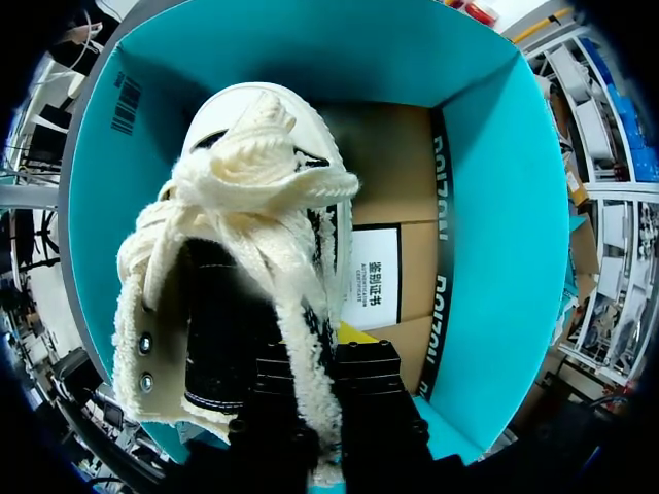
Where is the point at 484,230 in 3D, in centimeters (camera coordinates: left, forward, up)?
(-13.6, 15.8, 1.3)

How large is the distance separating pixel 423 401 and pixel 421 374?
4.6 centimetres

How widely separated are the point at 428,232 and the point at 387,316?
10.5cm

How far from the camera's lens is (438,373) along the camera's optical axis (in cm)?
21.2

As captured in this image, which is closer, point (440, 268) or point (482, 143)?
point (482, 143)

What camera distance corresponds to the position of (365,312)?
0.228 m

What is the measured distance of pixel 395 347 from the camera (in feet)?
0.766

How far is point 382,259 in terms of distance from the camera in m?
0.224

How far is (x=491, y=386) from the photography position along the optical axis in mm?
130

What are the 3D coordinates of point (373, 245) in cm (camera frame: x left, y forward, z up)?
(-4.3, 22.1, 0.0)

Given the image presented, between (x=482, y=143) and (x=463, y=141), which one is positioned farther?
(x=463, y=141)

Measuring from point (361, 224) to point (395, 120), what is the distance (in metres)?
0.125

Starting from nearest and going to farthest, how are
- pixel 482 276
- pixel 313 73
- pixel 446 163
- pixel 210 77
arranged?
pixel 210 77 → pixel 313 73 → pixel 482 276 → pixel 446 163

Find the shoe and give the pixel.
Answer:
(246, 206)

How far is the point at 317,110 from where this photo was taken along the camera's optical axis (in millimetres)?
197

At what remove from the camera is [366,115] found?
203mm

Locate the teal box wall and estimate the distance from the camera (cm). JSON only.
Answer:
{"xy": [474, 206], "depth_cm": 16.7}

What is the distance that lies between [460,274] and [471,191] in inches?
3.21

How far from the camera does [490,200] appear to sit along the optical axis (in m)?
0.147
